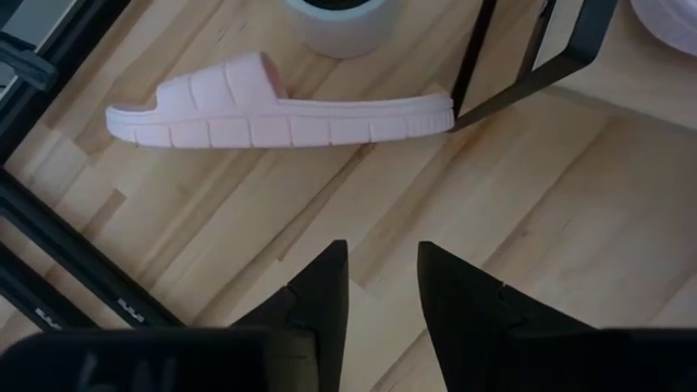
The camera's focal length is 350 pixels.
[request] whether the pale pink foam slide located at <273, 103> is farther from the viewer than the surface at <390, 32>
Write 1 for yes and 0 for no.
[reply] 0
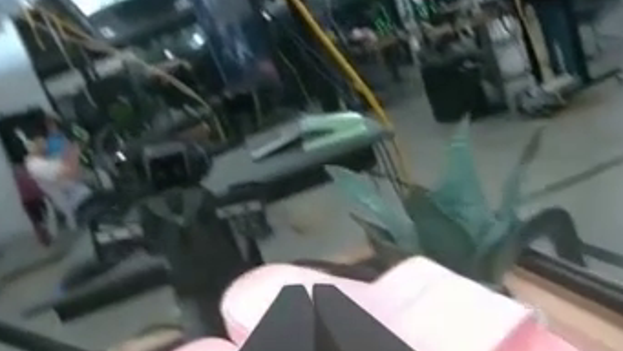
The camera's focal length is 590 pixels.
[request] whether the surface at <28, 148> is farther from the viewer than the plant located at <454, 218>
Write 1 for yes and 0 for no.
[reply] 1
